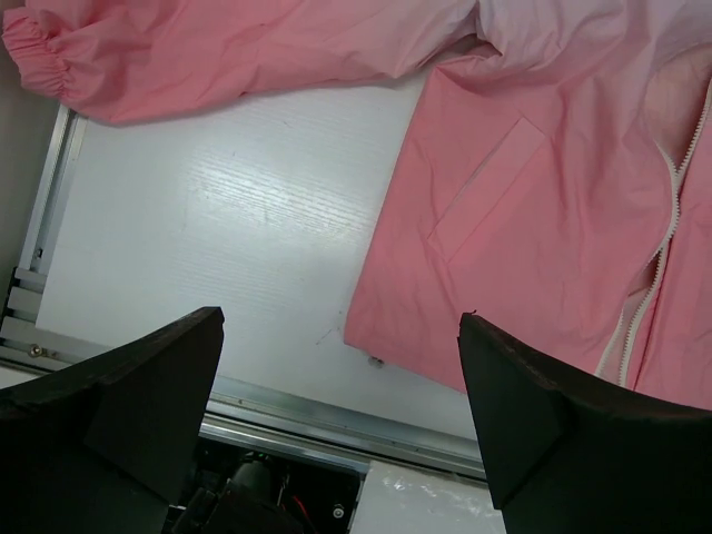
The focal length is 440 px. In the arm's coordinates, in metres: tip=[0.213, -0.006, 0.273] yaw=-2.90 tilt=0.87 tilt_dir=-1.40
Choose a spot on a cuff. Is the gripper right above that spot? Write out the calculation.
Cuff: pixel (39, 61)
Spot straight below the gripper: (328, 283)
Error right in the image ~ -0.230 m
Error up in the image ~ 0.177 m
Image right, in the arm's axes = (cos(yaw), sin(yaw)) = (cos(-2.90), sin(-2.90)) = (-0.971, -0.239)
Image up, in the arm's axes = (-sin(yaw), cos(yaw)) = (0.239, -0.971)
Move = error right * image right + error up * image up = -0.230 * (-0.971, -0.239) + 0.177 * (0.239, -0.971) = (0.266, -0.117) m
New position = tip + move = (0.213, -0.006) + (0.266, -0.117) = (0.479, -0.123) m
Distance to move = sqrt(0.266**2 + (-0.117)**2) = 0.291 m
Lined up (within 0.02 m)? 0.291 >= 0.02, so no
